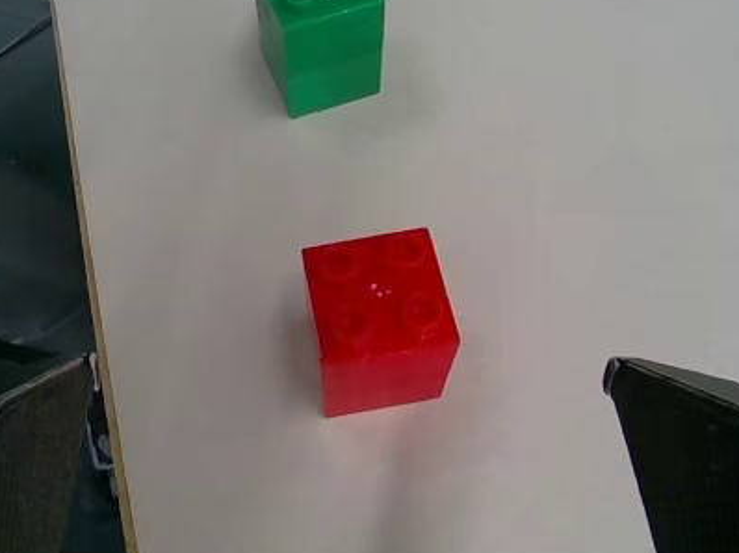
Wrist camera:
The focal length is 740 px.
### Does the surface at (706, 470) lie beyond 20 cm of the camera?
No

### What's the length of the vector from the surface at (706, 470) to the surface at (407, 82)?
The straight-line distance between the surface at (706, 470) and the surface at (407, 82) is 19.0 cm.

### Tell me: the surface at (407, 82) or the surface at (177, 238), which is nearer the camera?
Of the surface at (407, 82) and the surface at (177, 238), the one in front from the camera's view is the surface at (177, 238).

### At what distance from the camera does the surface at (262, 446) appear?
In this image, the depth of the surface at (262, 446) is roughly 18.3 cm.

### What's the length of the vector from the surface at (650, 379) to the surface at (177, 238)?
Straight-line distance, the surface at (650, 379) to the surface at (177, 238): 15.4 cm.

